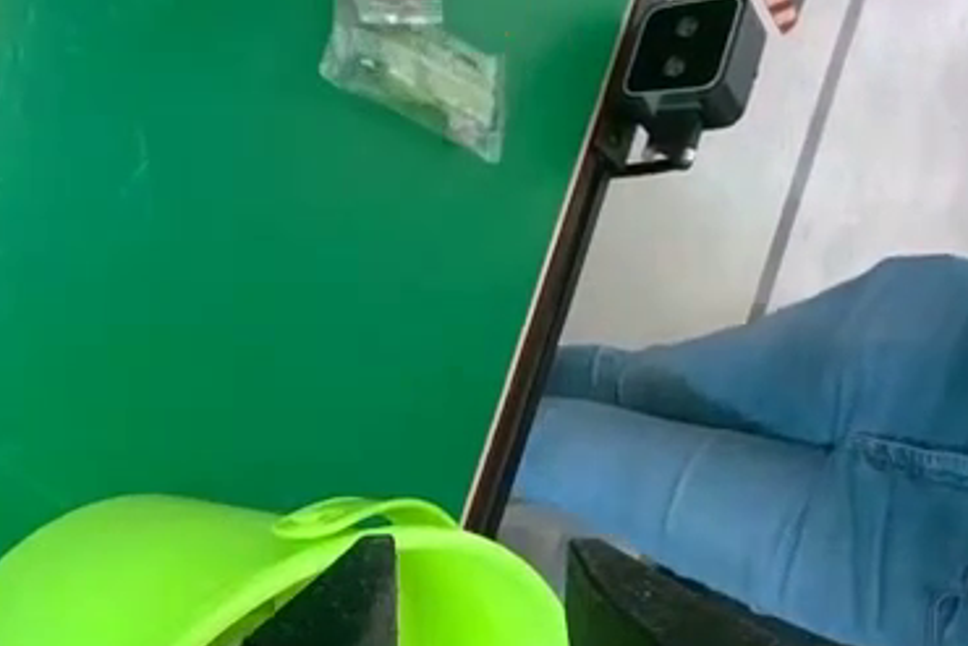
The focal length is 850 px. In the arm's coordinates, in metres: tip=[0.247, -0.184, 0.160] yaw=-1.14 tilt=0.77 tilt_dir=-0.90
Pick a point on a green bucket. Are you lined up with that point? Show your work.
Green bucket: at (124, 592)
Spot straight below the gripper: (33, 420)
Gap right in the image ≈ -0.009 m (measured in the arm's xy plane; from this camera angle, the point appears right of the landing spot)
Gap up in the image ≈ -0.025 m
Image right, in the arm's axes = (cos(yaw), sin(yaw)) = (cos(-1.14), sin(-1.14)) = (0.418, -0.909)
Image up, in the arm's axes = (-sin(yaw), cos(yaw)) = (0.909, 0.418)
Move = gap right * image right + gap up * image up = -0.009 * (0.418, -0.909) + (-0.025) * (0.909, 0.418) = (-0.026, -0.002) m
New position = tip + move = (0.247, -0.184) + (-0.026, -0.002) = (0.221, -0.186) m
Distance to move = sqrt((-0.026)^2 + (-0.002)^2) = 0.026 m
Lined up (within 0.02 m)? 0.026 >= 0.02, so no
